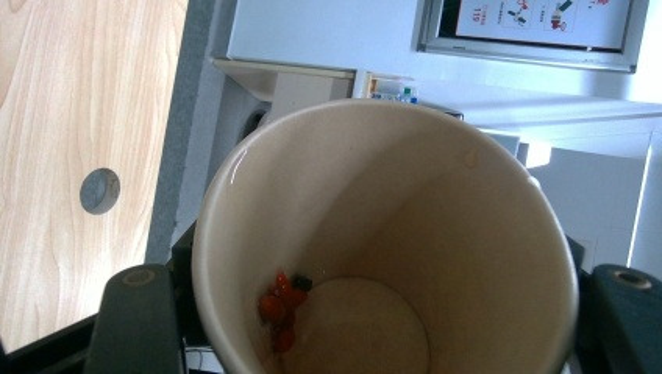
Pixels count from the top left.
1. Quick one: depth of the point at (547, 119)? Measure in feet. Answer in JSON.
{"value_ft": 5.4}
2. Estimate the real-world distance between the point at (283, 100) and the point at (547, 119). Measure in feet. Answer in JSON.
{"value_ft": 4.2}
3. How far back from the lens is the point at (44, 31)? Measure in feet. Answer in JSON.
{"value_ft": 0.9}
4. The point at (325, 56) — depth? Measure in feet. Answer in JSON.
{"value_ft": 4.8}
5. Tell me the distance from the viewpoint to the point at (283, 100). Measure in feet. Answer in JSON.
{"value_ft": 5.0}
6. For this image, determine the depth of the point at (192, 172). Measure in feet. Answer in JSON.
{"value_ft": 5.1}
